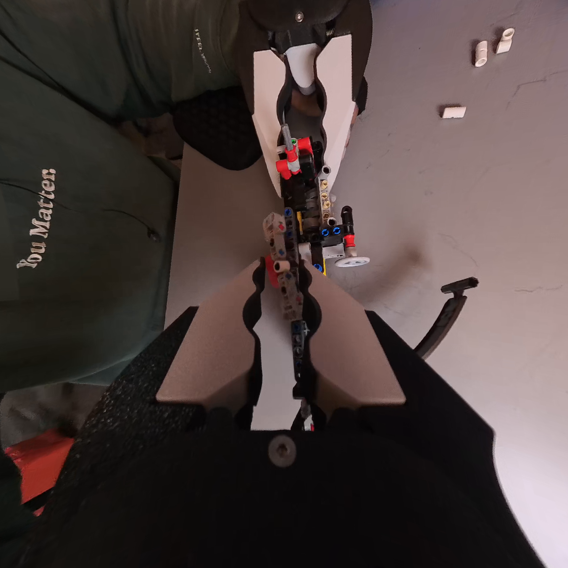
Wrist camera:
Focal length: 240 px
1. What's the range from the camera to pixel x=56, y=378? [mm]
284 millimeters
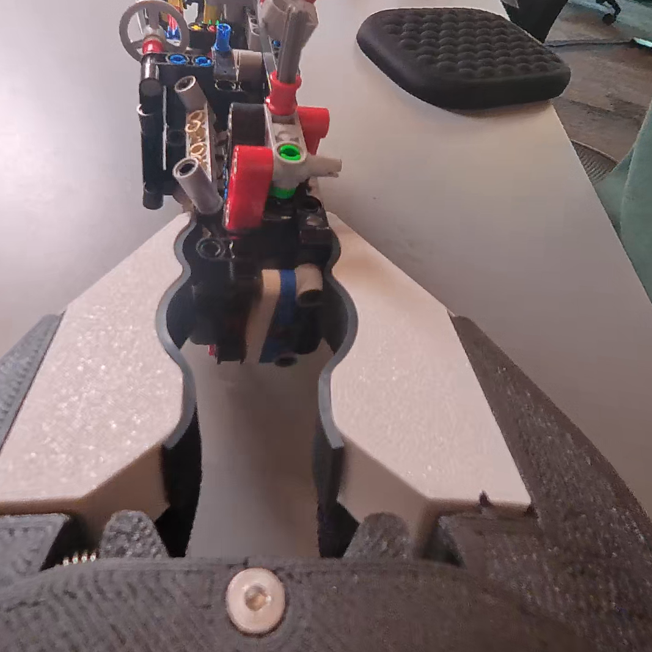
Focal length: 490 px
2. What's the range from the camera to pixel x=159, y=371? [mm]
80 millimeters
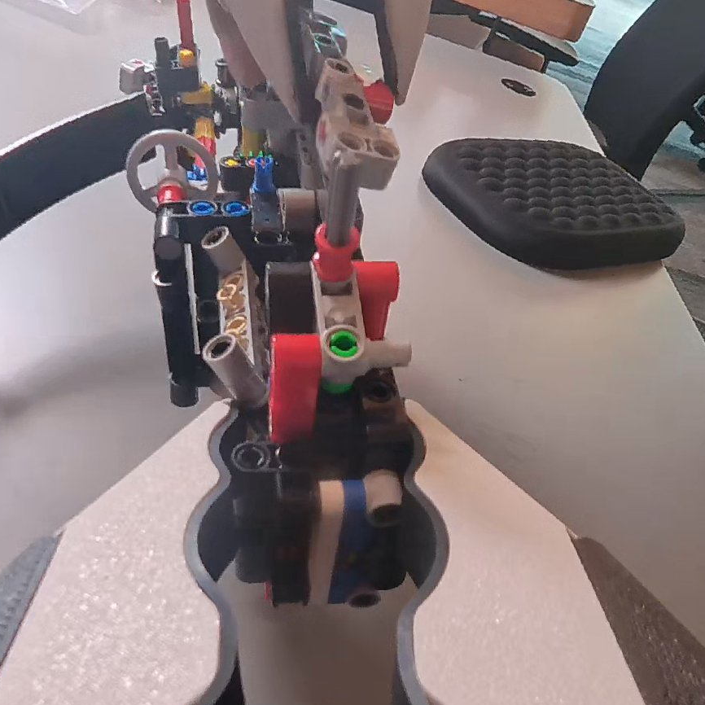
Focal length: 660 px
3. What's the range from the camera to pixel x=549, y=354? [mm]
335 millimeters
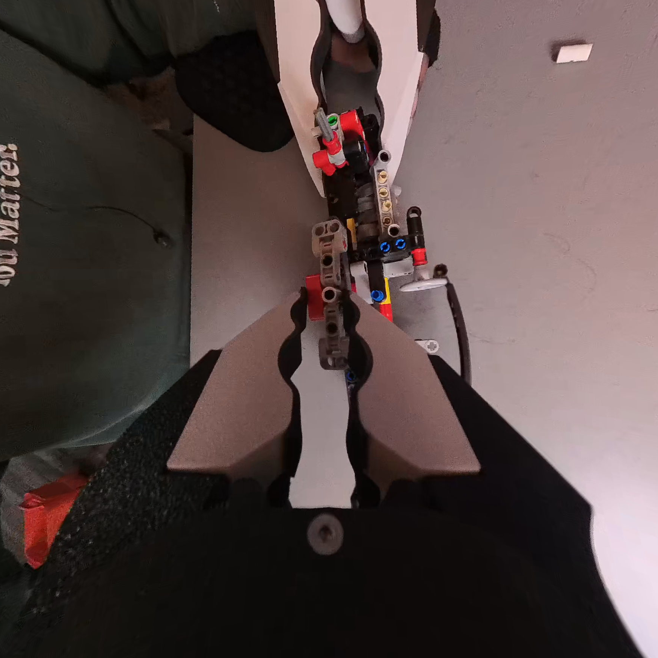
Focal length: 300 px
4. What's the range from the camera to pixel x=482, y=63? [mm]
210 millimeters
